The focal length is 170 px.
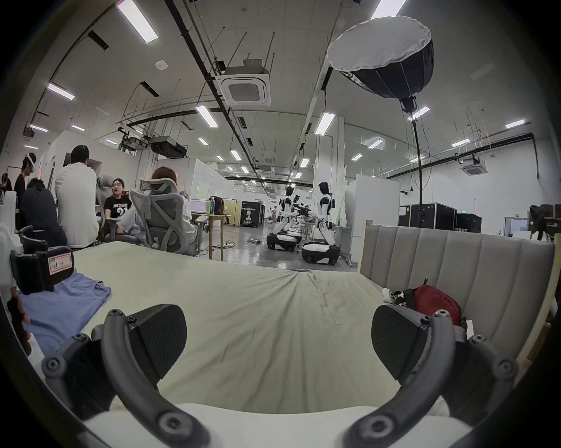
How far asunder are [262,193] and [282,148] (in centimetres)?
240.2

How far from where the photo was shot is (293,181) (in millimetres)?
7774

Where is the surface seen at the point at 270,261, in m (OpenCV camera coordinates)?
(-0.193, 0.681, 2.983)

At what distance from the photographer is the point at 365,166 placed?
6.39 m

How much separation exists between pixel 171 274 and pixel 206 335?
0.47 meters

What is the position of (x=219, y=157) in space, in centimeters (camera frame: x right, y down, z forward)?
(-304.8, -337.2, 756.4)

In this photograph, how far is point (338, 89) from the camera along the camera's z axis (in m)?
3.92

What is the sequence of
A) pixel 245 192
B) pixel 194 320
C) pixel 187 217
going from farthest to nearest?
pixel 245 192 > pixel 187 217 > pixel 194 320

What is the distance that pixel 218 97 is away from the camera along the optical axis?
3.17m

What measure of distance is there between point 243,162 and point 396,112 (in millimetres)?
7077

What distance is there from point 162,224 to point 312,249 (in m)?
2.46

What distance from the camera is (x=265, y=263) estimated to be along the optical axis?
280.4 centimetres

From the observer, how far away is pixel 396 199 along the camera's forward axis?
2.80m

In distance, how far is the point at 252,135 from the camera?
6944mm

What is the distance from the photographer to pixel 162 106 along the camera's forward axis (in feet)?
14.40

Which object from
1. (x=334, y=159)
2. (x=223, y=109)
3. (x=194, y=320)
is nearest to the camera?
(x=194, y=320)

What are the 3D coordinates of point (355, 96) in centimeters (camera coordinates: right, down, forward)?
(245.5, -416.9, 403.5)

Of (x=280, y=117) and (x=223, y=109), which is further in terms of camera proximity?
(x=280, y=117)

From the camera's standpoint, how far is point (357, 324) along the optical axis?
1.540ft

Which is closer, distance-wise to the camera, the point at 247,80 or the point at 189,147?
the point at 247,80

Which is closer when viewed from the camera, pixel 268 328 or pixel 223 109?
pixel 268 328

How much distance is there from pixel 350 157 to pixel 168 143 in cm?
748.5

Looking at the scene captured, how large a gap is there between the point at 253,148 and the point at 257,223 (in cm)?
377.7
